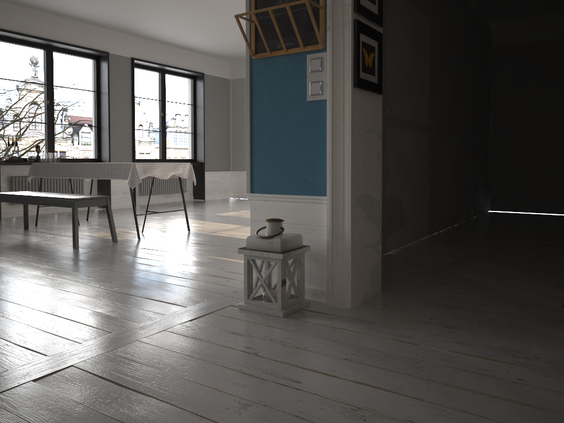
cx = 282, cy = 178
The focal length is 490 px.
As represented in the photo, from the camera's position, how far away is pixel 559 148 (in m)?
7.29

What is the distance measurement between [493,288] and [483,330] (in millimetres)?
842

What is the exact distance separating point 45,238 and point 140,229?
3.33 ft

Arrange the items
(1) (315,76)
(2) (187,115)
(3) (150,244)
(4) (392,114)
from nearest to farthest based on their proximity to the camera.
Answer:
(1) (315,76)
(4) (392,114)
(3) (150,244)
(2) (187,115)

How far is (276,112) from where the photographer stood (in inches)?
113

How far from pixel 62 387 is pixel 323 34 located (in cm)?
204

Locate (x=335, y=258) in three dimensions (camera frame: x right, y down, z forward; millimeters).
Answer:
(290, 434, 2631)

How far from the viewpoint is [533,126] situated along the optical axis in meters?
7.47

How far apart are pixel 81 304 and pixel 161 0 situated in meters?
5.08

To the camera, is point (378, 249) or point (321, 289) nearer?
point (321, 289)

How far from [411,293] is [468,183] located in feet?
13.7

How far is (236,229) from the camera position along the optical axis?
5673 millimetres

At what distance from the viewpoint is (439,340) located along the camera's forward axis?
213cm

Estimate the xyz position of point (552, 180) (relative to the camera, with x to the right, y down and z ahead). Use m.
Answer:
(4.08, 0.03, 7.35)

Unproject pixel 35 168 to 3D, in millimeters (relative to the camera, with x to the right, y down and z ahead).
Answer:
(-2974, -113, 5880)

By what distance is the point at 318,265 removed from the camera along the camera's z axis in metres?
2.73

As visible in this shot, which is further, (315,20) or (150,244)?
(150,244)

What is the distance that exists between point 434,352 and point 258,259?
0.97 metres

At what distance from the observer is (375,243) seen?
9.39 feet

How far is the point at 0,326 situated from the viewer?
2.33 metres

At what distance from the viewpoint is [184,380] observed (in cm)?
175

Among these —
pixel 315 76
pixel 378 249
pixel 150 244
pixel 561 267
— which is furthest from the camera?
pixel 150 244

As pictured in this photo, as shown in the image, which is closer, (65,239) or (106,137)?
(65,239)
